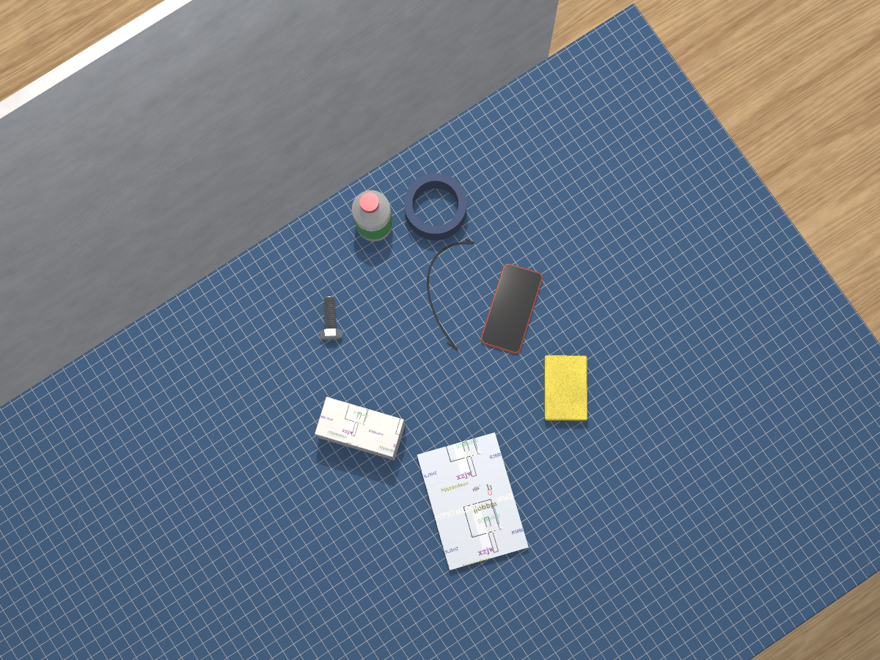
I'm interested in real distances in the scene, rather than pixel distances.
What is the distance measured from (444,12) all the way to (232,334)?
2.276ft

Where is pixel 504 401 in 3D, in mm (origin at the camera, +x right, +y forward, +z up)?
(106, 2305, -117)

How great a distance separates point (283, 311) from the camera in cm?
233.3

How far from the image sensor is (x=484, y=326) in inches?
91.28

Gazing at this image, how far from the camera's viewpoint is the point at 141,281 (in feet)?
9.33

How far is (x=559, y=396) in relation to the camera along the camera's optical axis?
89.79 inches

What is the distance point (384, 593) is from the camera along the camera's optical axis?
2256 millimetres

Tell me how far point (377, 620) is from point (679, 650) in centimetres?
48.2

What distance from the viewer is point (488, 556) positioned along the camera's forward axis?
2.25m

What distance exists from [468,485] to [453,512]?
4.9cm

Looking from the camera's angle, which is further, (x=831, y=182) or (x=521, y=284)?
(x=831, y=182)

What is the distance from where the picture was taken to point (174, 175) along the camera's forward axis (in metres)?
2.43

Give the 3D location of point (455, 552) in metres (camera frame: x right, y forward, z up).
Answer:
(0.024, 2.250, -0.356)

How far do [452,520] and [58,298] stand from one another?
901mm

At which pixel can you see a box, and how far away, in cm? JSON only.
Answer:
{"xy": [360, 428], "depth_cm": 222.6}

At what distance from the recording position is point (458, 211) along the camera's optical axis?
90.90 inches

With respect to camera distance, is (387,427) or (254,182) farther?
(254,182)

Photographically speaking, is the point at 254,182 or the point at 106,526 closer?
the point at 106,526
